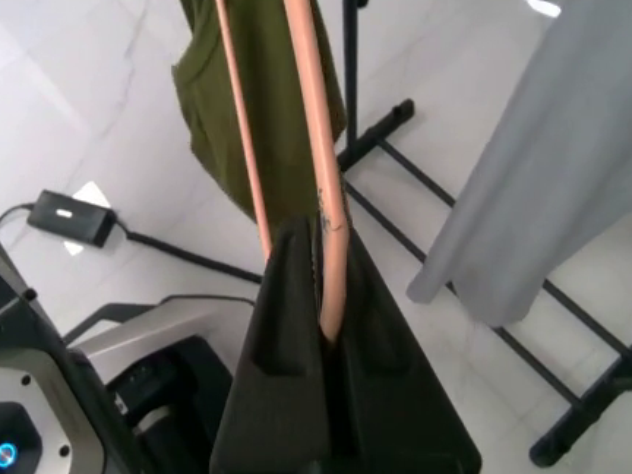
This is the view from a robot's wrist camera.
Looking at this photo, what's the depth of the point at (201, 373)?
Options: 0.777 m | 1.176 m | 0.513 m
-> 0.777 m
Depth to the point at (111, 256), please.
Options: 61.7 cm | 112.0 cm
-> 112.0 cm
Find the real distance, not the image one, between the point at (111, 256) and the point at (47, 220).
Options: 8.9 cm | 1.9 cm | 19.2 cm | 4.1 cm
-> 19.2 cm
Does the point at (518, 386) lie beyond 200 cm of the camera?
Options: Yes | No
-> No
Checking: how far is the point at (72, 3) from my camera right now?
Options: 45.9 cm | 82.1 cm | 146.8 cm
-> 146.8 cm
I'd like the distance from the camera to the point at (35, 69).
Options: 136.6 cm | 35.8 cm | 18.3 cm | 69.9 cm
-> 136.6 cm
